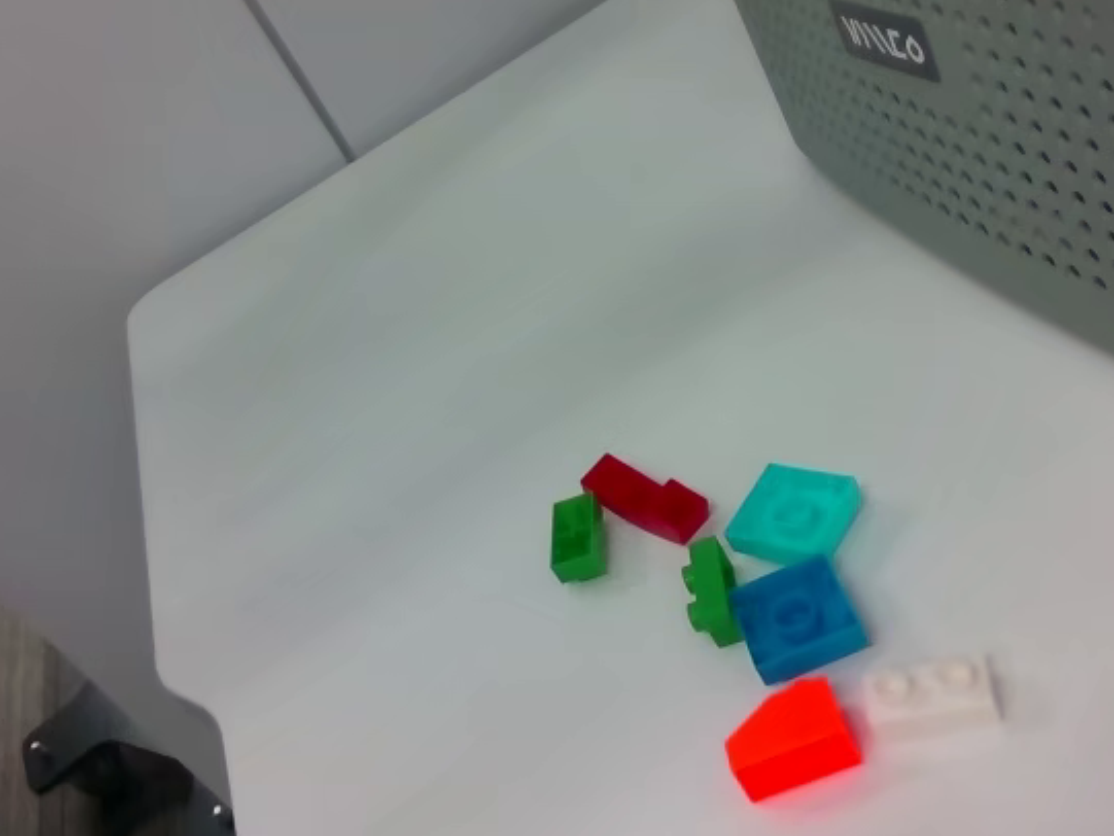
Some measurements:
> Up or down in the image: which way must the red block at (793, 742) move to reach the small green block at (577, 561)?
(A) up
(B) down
A
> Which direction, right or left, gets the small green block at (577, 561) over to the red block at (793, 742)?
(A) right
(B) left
A
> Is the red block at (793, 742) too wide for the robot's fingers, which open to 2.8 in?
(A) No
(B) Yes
A
